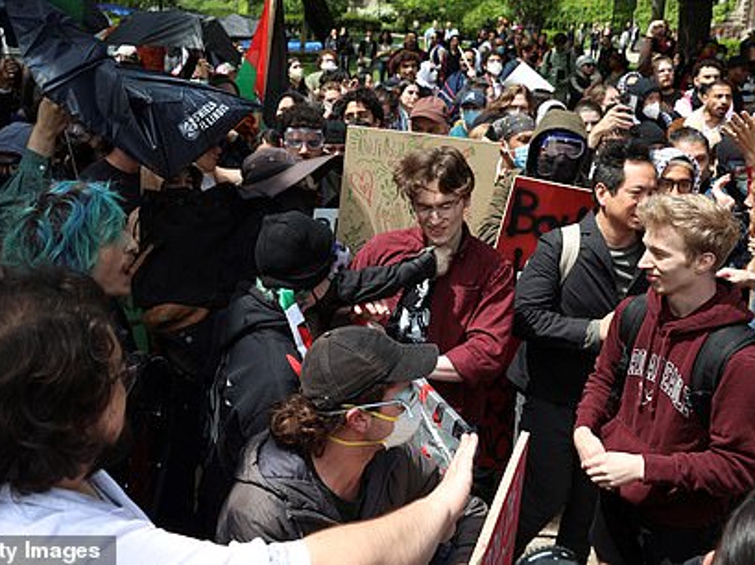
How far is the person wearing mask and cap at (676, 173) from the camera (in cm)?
391.6
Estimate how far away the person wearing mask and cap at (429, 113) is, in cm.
626.2
